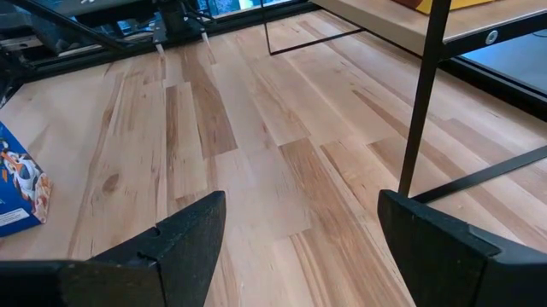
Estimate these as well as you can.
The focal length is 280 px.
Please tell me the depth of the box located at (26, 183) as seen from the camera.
0.287 metres
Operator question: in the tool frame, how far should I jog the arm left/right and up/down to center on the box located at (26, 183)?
left: 0.275 metres and down: 0.075 metres
